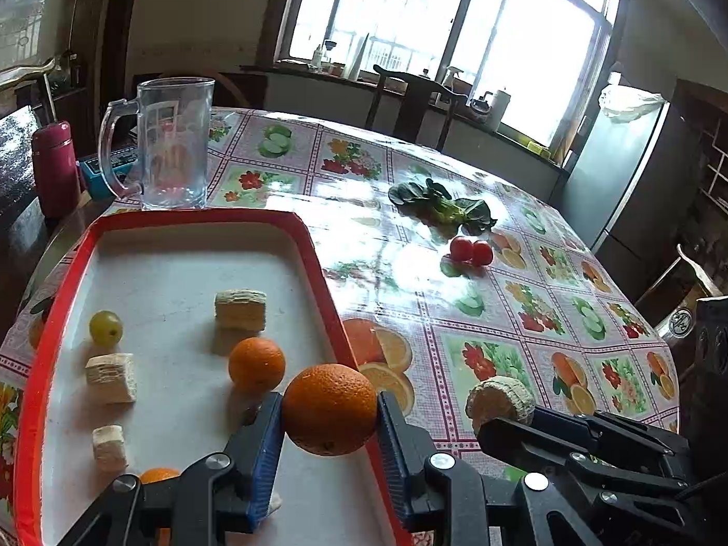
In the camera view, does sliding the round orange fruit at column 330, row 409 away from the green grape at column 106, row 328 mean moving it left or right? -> Right
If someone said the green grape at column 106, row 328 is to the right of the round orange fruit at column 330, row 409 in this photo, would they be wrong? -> Yes
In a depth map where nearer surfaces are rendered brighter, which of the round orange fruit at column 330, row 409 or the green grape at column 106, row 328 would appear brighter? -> The round orange fruit
